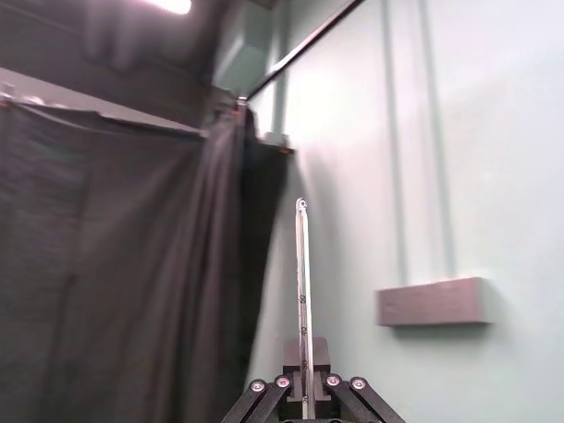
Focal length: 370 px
Point (541, 200) sits sixty-six centimetres from the camera.
Point (23, 67) sits two hundred fifty-six centimetres from the camera.
Point (435, 406) sits seventy-four centimetres from the camera.
